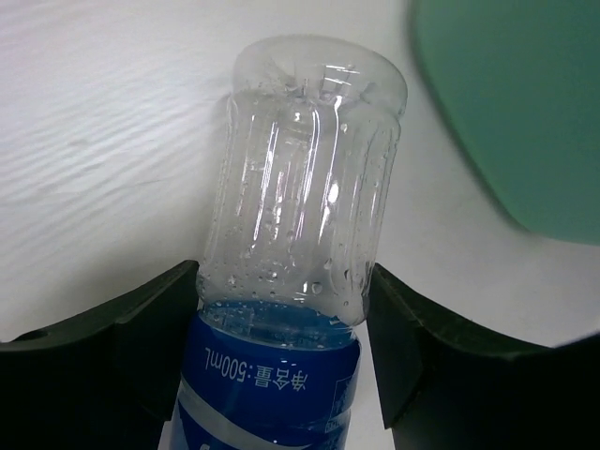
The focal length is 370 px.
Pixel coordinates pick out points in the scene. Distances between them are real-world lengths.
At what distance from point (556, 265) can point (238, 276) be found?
206mm

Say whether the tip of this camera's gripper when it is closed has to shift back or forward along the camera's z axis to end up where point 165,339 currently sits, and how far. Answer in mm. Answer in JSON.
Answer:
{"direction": "back", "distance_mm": 34}

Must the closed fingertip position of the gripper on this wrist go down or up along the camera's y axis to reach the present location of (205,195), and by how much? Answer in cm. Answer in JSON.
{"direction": "up", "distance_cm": 3.0}

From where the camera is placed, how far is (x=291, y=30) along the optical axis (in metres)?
0.159

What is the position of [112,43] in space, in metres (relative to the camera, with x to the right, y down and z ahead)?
(-0.067, -0.069, 0.135)

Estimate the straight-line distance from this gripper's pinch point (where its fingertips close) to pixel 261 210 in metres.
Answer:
0.027

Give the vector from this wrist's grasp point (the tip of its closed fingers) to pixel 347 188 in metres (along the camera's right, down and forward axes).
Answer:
(0.030, -0.034, 0.015)

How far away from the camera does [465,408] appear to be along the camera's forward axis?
0.209 ft

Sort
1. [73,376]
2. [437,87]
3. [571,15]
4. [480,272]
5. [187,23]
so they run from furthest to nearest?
[480,272] > [437,87] > [187,23] > [571,15] > [73,376]

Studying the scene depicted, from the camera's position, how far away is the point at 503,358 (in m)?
0.052

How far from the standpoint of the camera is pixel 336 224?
6.34 inches

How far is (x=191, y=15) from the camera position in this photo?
0.474ft

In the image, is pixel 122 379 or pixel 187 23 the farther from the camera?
pixel 187 23

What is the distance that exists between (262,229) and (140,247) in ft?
0.161

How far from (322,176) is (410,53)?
0.266ft

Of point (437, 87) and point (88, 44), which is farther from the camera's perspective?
point (437, 87)

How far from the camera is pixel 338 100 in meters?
0.166

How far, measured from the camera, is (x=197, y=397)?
10.8cm

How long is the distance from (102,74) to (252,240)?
84mm

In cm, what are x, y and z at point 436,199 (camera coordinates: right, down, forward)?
(7.5, -1.5, 19.3)

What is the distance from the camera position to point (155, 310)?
0.350 ft

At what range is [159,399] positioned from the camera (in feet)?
0.364

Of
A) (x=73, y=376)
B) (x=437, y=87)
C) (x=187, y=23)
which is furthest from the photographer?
(x=437, y=87)

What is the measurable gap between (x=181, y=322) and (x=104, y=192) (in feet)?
0.189

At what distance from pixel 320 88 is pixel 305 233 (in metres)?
0.065

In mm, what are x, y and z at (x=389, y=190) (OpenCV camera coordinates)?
(48, -19, 183)

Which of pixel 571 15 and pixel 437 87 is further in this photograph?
pixel 437 87
